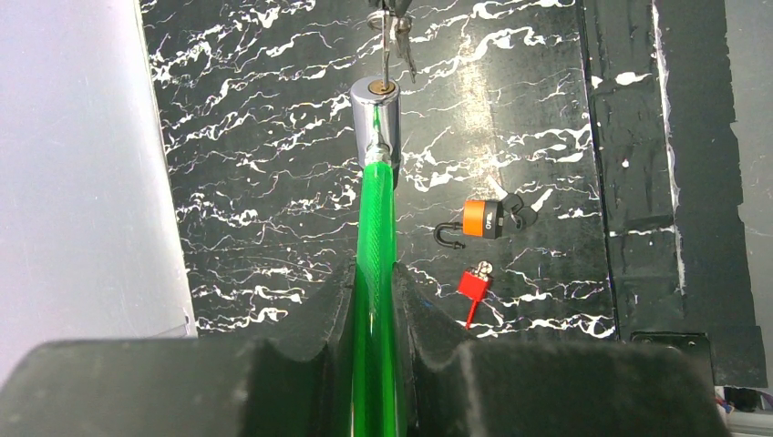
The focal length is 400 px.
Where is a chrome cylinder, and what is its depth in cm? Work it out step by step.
Pixel: (374, 100)
Opposite edges: (374, 76), (376, 158)
Size in the image = sqrt((376 - 374)^2 + (158 - 76)^2) = 82 px
True size ≈ 3.5 cm
Distance = focal length * true size / size in the image = 400 * 3.5 / 82 = 17.1 cm
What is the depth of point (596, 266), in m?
0.447
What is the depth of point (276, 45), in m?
0.603
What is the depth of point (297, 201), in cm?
61.8
